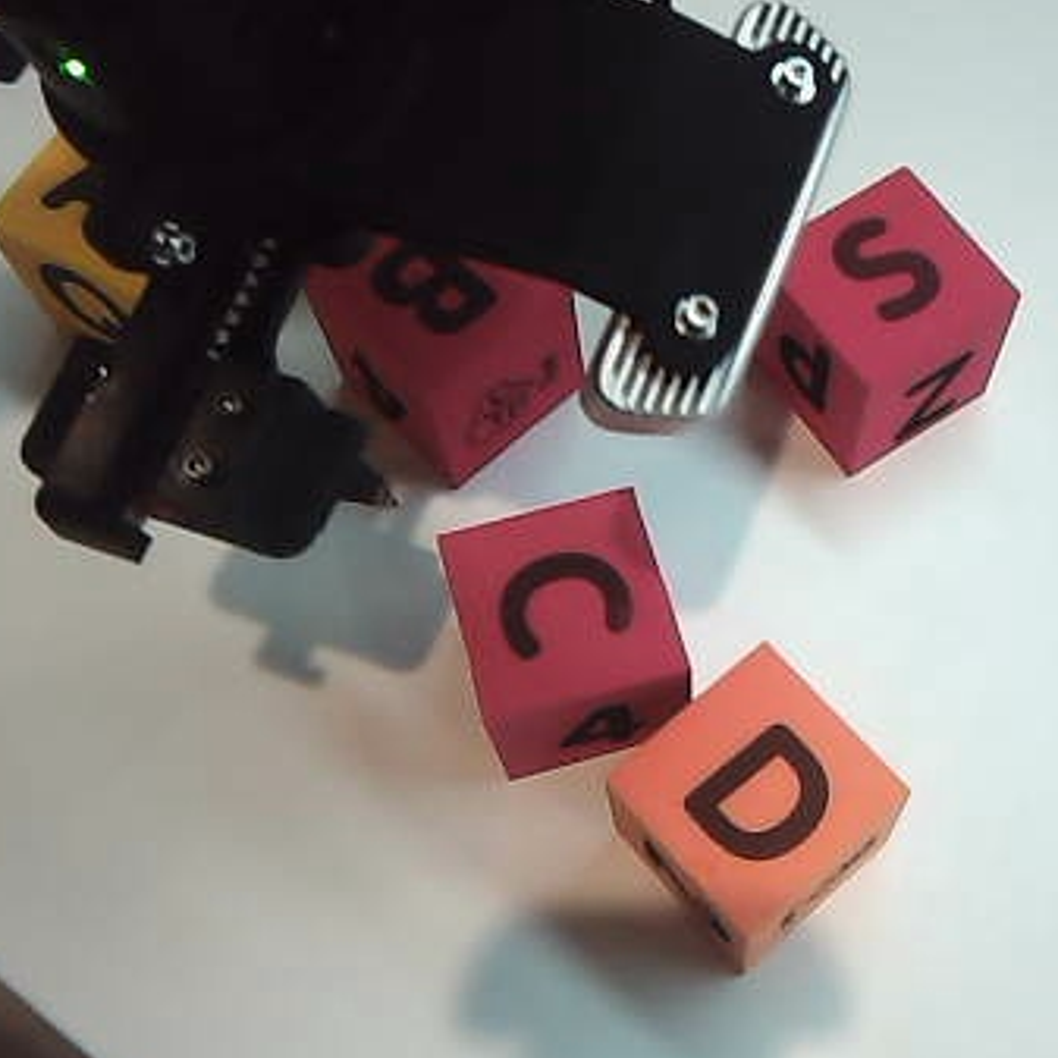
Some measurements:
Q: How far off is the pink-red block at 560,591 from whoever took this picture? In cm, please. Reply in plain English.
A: The camera is separated from the pink-red block at 560,591 by 34.2 centimetres.
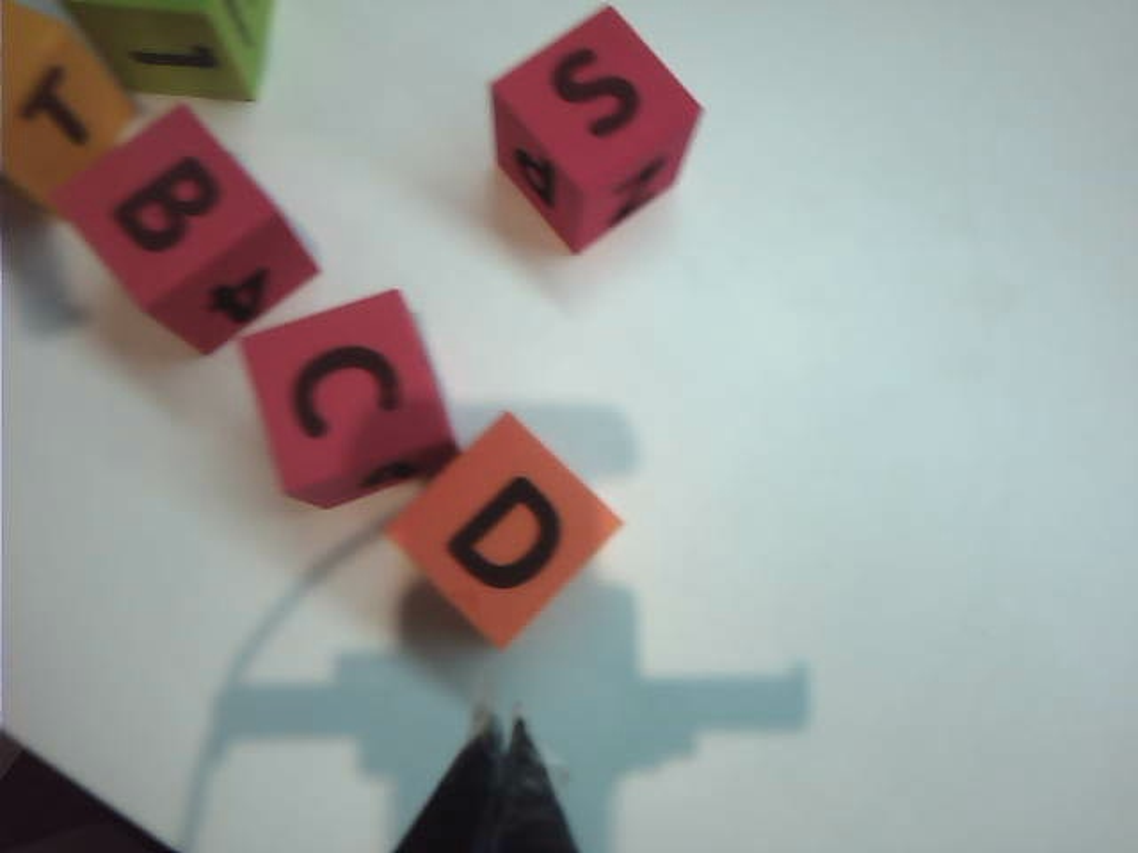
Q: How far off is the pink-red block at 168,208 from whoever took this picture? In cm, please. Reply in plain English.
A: The camera is separated from the pink-red block at 168,208 by 25.0 centimetres.
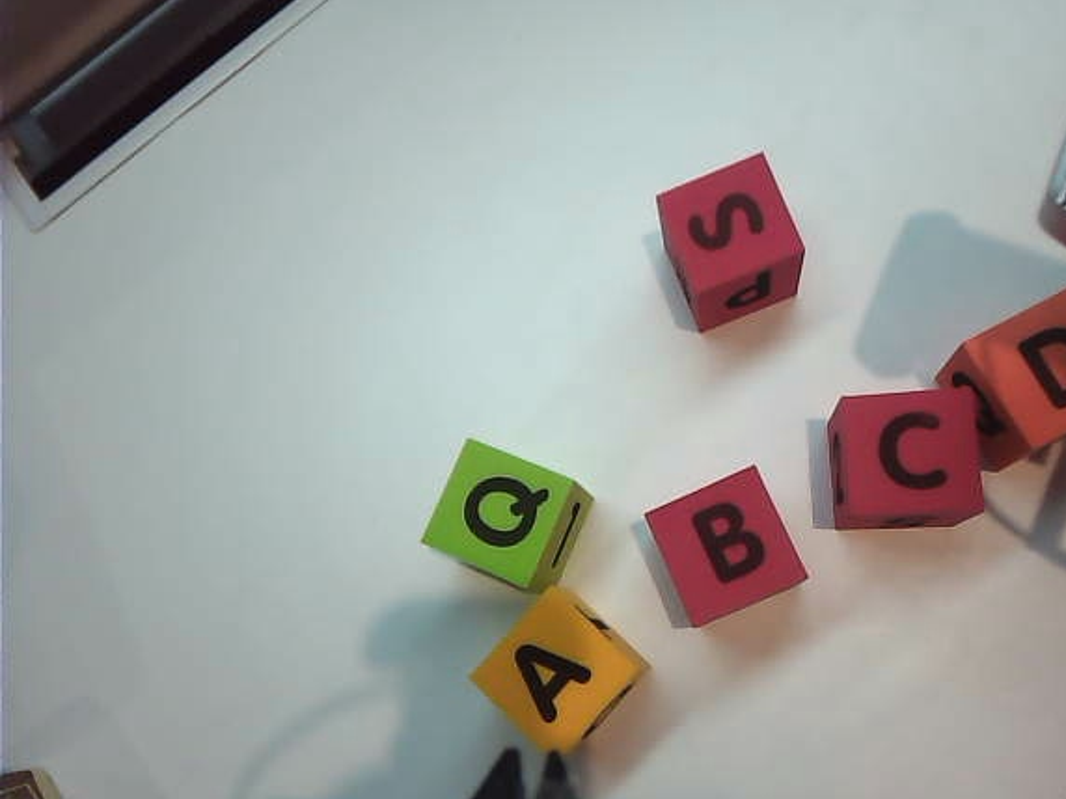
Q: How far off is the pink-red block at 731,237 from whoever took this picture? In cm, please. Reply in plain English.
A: The camera is separated from the pink-red block at 731,237 by 36.3 centimetres.
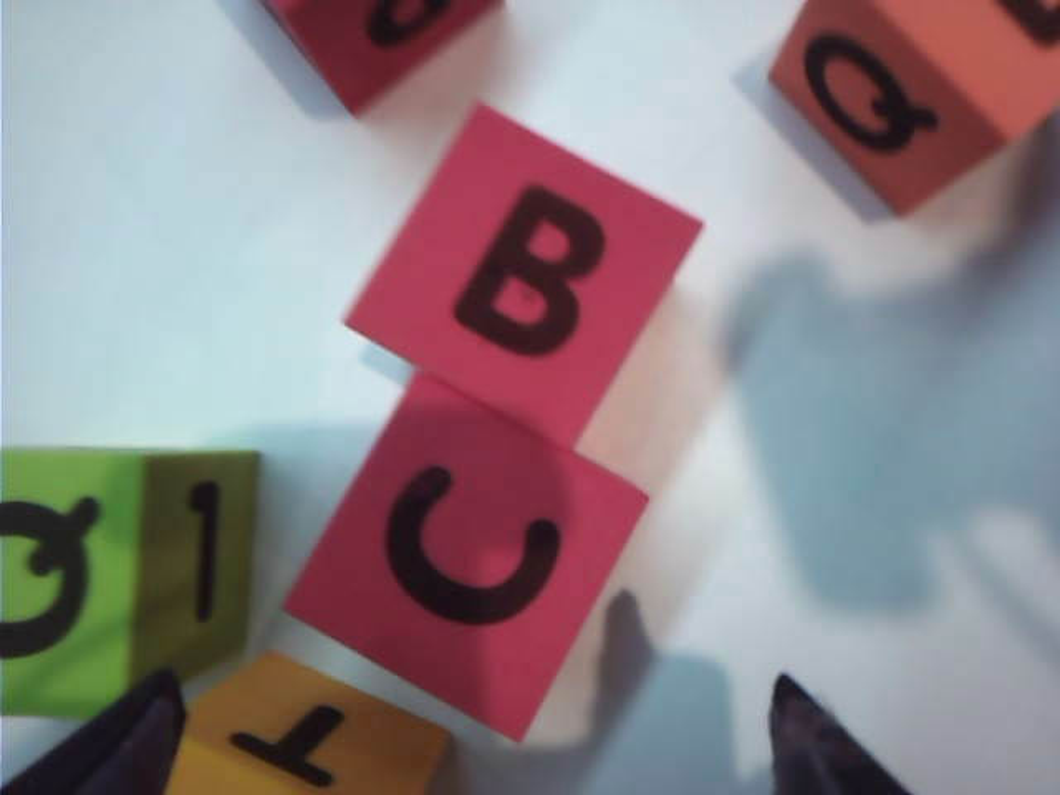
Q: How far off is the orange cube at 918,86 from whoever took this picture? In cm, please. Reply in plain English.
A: The camera is separated from the orange cube at 918,86 by 14.9 centimetres.
